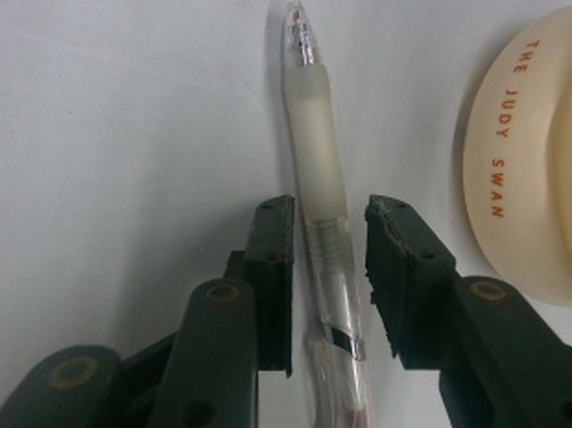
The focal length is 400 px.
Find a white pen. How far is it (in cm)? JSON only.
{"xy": [307, 85], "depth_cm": 10.0}
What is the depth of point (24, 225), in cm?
8.2
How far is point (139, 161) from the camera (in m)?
0.091
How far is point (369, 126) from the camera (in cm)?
11.8
